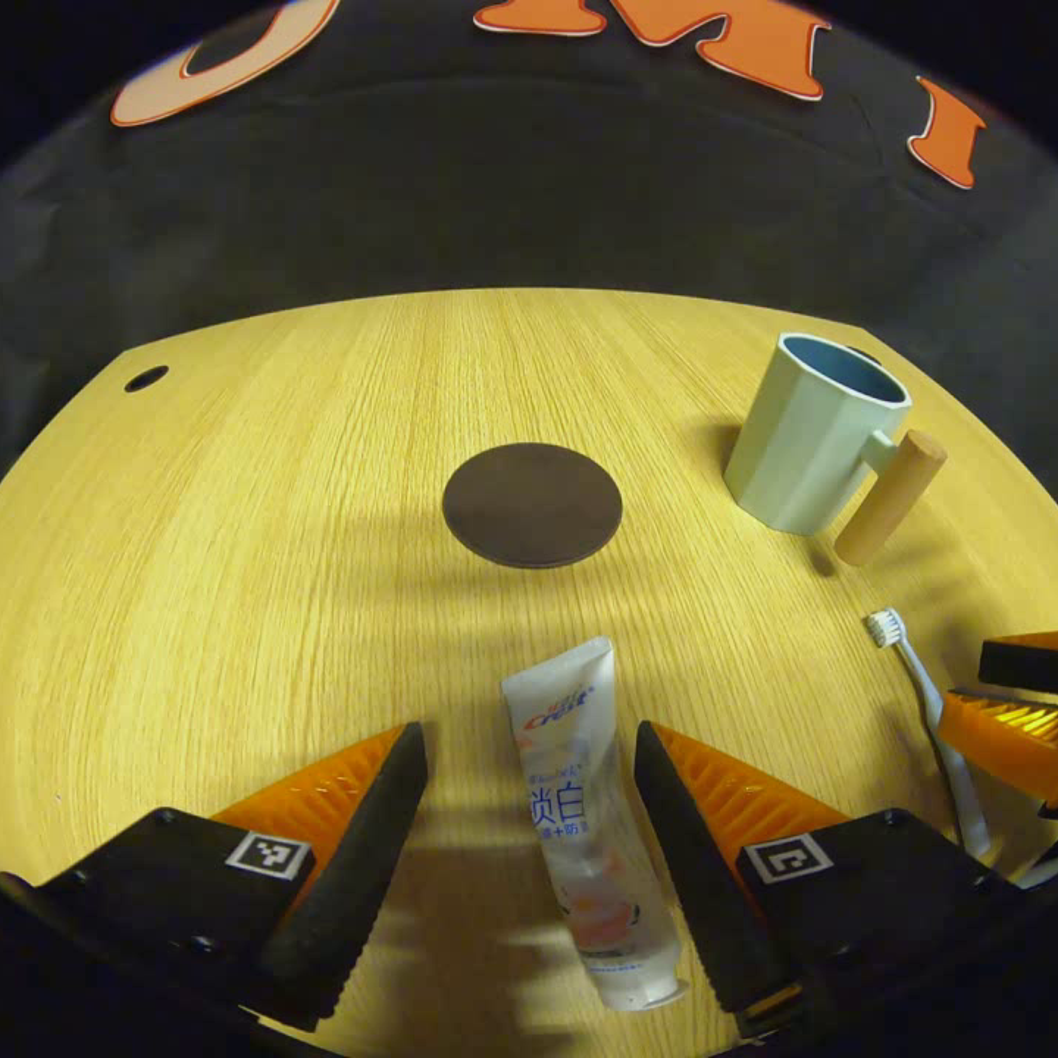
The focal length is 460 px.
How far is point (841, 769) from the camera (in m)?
0.134
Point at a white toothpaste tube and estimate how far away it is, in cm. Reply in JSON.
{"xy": [579, 823], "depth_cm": 11.4}
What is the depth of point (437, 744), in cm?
14.5
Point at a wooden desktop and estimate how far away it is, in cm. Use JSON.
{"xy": [209, 559], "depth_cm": 18.9}
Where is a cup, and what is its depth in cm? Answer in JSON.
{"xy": [816, 434], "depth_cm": 17.4}
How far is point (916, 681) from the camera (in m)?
0.158
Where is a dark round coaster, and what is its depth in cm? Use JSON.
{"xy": [532, 504], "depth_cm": 21.9}
